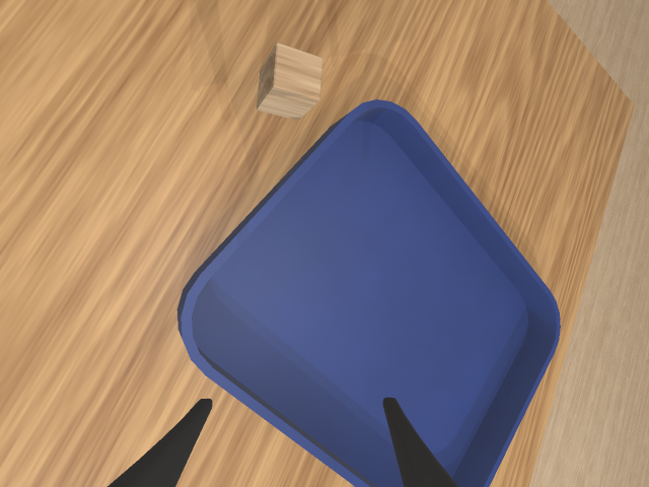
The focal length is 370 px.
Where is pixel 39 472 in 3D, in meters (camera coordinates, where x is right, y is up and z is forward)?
(-0.150, -0.120, 0.195)

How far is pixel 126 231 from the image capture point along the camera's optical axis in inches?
8.52

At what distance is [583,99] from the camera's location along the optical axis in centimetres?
41.3

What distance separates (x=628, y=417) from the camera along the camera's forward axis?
153.4 centimetres

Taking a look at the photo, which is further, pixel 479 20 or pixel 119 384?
pixel 479 20

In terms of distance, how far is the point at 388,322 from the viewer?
28.8 centimetres

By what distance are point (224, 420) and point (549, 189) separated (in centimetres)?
36.9

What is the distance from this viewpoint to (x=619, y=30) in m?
1.62

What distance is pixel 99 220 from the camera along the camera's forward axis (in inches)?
8.30

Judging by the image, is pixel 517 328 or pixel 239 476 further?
pixel 517 328

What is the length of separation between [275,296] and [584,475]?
5.717 feet

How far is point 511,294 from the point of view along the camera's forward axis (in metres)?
0.35

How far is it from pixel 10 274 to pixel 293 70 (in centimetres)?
19.0

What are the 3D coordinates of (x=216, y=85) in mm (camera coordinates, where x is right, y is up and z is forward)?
(-70, 103, 242)

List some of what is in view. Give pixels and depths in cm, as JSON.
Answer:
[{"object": "block", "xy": [289, 82], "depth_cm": 22.2}, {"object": "tray", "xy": [375, 306], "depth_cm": 28.3}]

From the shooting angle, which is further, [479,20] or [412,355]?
[479,20]

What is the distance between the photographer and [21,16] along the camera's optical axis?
19.9 cm

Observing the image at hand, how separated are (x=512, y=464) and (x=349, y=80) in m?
0.37
